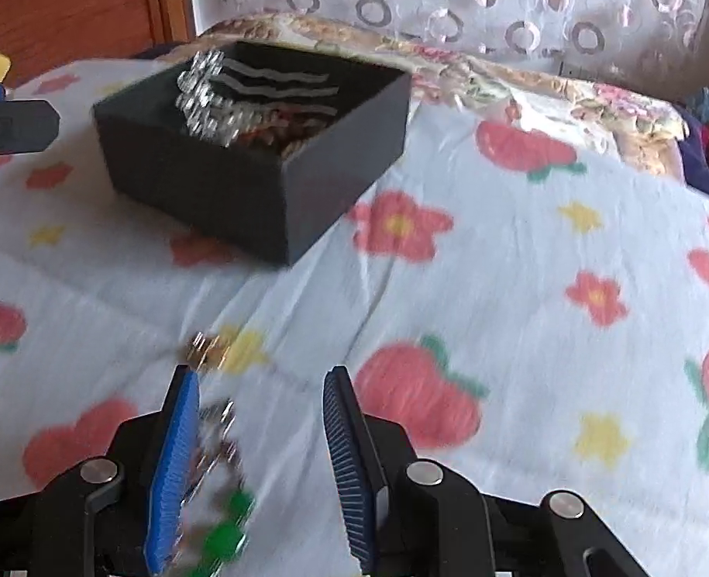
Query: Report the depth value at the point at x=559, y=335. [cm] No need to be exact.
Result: The point at x=559, y=335 sits about 20 cm away.
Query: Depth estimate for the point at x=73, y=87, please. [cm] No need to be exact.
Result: It's 37 cm away.
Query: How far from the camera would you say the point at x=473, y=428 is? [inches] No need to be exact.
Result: It's about 6 in away.
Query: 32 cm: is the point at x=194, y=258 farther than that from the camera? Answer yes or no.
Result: no
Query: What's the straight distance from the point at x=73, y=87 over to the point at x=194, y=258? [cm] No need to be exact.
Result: Close to 31 cm.
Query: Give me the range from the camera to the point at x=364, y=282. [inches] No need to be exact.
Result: 8 in from the camera.
